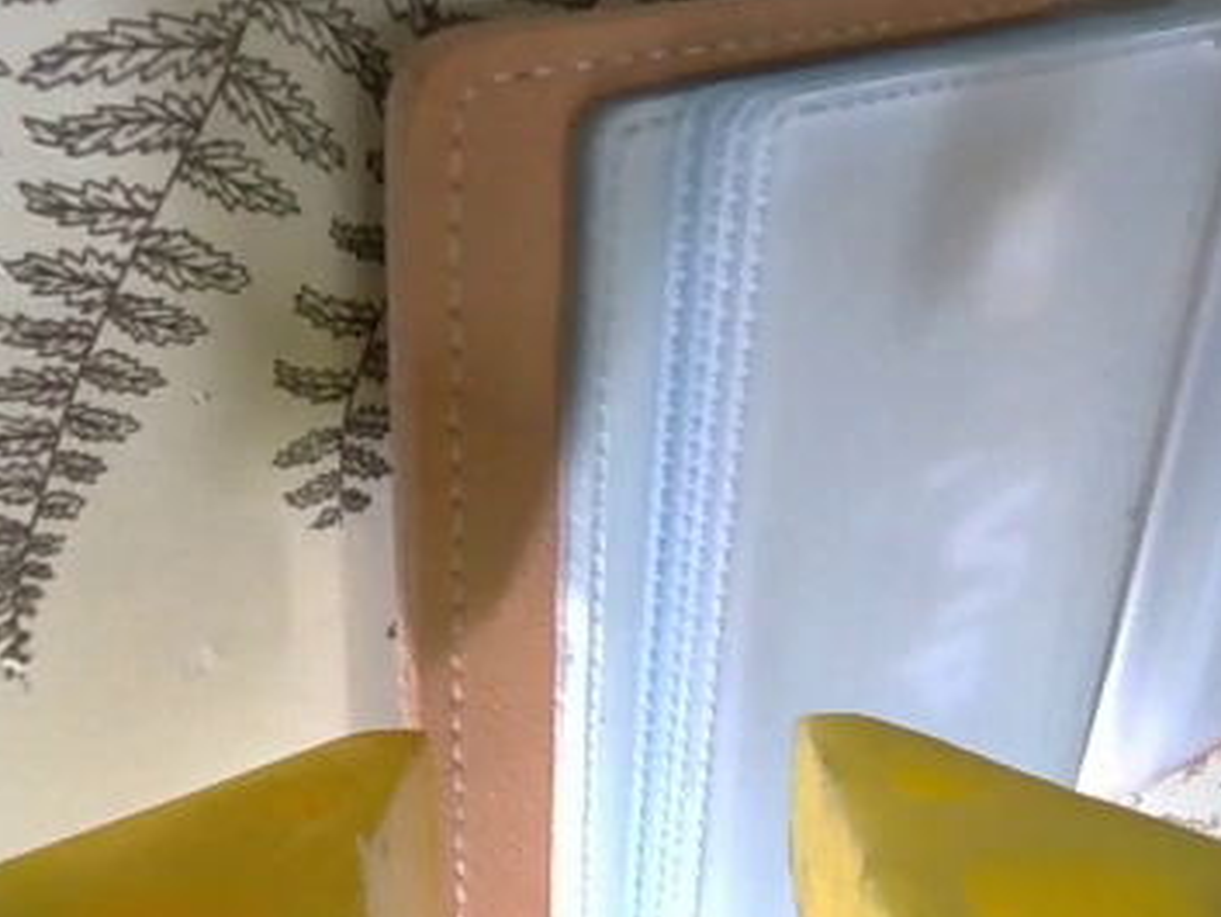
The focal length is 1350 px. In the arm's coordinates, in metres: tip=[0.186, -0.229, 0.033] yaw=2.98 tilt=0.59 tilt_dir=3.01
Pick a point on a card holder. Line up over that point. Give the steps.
Card holder: at (997, 378)
Spot straight below the gripper: (529, 695)
Gap right in the picture ≈ 0.042 m
Gap up in the picture ≈ 0.017 m
Picture right, in the arm's axes = (cos(yaw), sin(yaw)) = (cos(2.98), sin(2.98)) = (-0.987, 0.161)
Picture up, in the arm's axes = (-sin(yaw), cos(yaw)) = (-0.161, -0.987)
Move = gap right × picture right + gap up × picture up = 0.042 × (-0.987, 0.161) + 0.017 × (-0.161, -0.987) = (-0.044, -0.010) m
New position = tip + move = (0.186, -0.229) + (-0.044, -0.010) = (0.142, -0.239) m
Length of the move = √((-0.044)² + (-0.010)²) = 0.045 m
Already lined up (within 0.02 m)? 0.045 ≥ 0.02, so no
